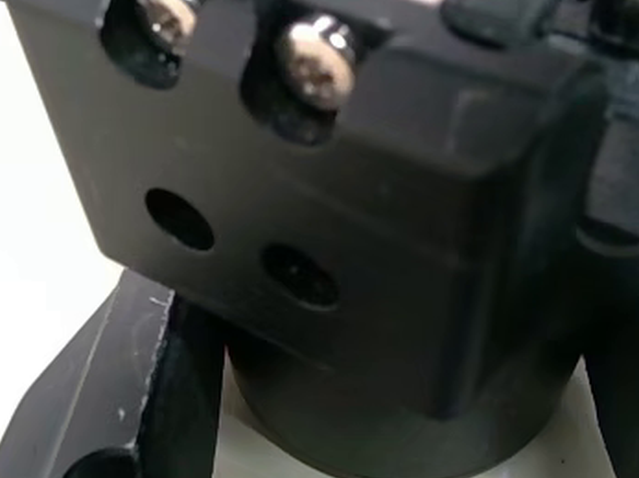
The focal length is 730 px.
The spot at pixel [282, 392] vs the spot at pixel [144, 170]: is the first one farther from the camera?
yes

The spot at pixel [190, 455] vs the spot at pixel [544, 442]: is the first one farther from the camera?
no

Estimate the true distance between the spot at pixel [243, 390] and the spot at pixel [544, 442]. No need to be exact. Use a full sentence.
As the crow flies, the spot at pixel [243, 390] to the spot at pixel [544, 442] is 4 centimeters.

